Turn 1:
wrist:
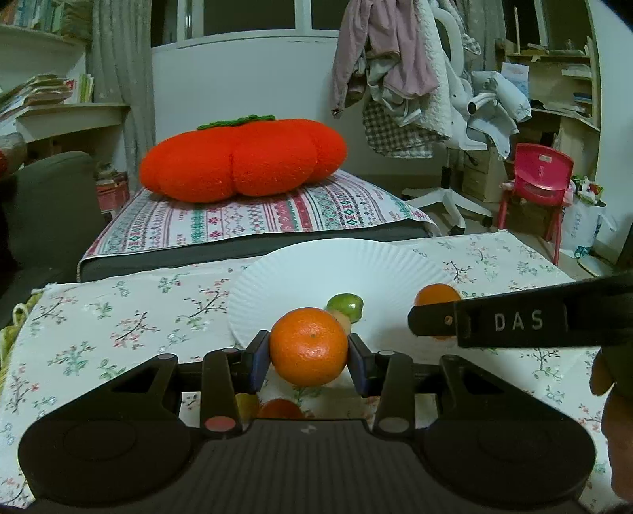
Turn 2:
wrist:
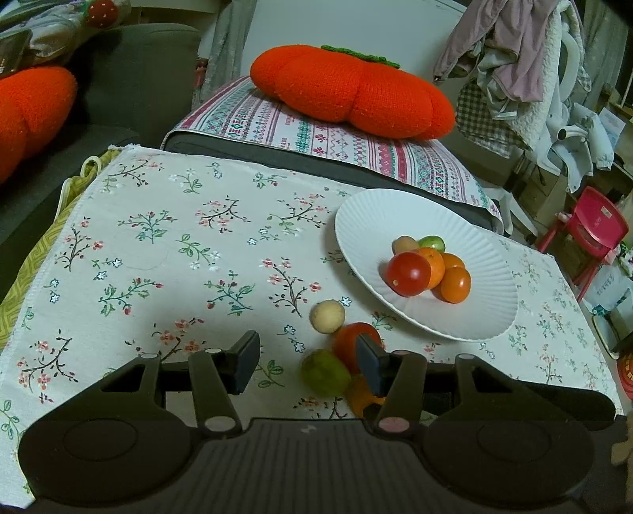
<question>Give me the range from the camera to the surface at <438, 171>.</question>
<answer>About 41.5 centimetres from the camera.</answer>
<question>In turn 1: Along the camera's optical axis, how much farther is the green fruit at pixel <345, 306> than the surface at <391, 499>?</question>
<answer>Looks like 22.6 centimetres.</answer>
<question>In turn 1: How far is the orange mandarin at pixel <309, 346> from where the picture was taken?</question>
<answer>That's 12.7 centimetres.</answer>
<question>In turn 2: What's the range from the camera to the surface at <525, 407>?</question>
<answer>5.4 centimetres or so.</answer>
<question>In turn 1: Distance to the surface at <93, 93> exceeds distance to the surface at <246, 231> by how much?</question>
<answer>It's 80.8 centimetres farther away.</answer>
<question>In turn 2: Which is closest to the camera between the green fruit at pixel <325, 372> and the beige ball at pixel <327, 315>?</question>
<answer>Going with the green fruit.</answer>
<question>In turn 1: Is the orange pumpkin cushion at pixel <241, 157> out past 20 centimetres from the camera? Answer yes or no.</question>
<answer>Yes.</answer>
